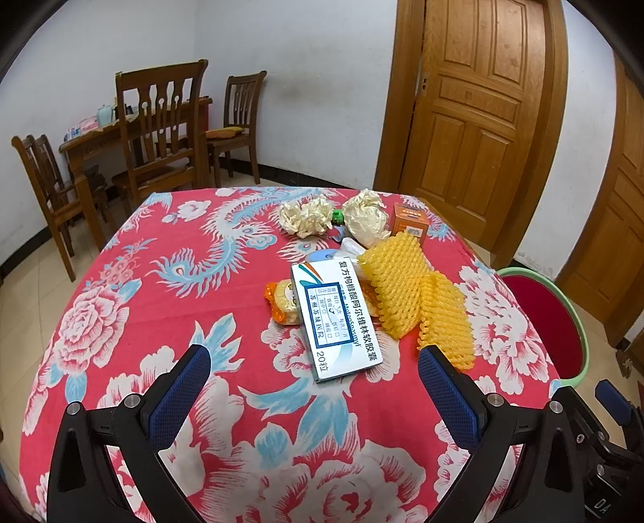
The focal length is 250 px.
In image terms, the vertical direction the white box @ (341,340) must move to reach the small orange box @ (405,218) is up.
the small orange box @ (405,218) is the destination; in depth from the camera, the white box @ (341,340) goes farther
